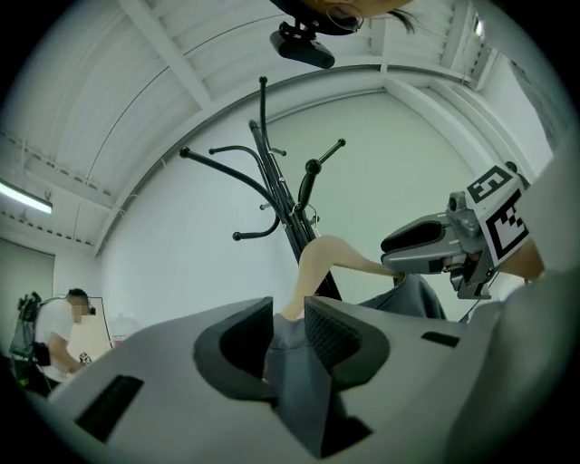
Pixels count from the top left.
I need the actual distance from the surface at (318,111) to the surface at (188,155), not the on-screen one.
It comes to 1314 millimeters.
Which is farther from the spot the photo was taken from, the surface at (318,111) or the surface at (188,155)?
The surface at (318,111) is the farther one.
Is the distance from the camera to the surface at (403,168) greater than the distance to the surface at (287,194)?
yes
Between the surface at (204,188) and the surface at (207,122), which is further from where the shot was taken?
The surface at (207,122) is the more distant one.
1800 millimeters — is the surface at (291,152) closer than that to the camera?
yes
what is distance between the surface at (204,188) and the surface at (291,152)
About 646 millimeters, straight-line.
